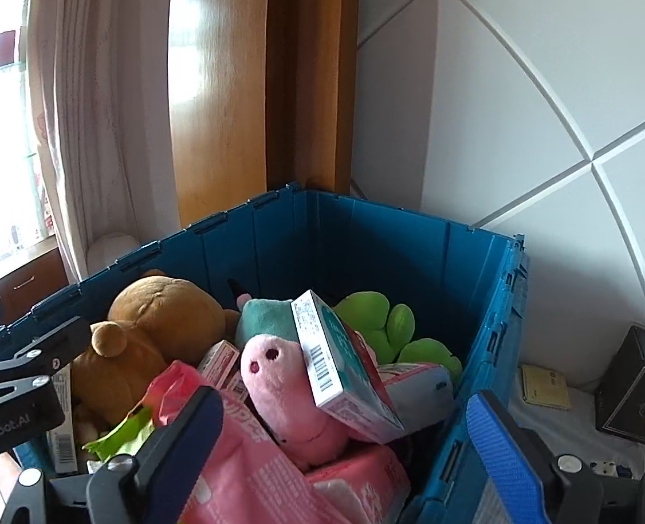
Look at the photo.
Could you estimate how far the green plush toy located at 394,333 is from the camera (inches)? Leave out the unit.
17.2

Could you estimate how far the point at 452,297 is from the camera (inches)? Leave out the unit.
21.2

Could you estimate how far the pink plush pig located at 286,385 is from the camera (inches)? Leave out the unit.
7.7

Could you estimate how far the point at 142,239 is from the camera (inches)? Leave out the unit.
52.0

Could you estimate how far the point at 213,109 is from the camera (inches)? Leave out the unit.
24.9

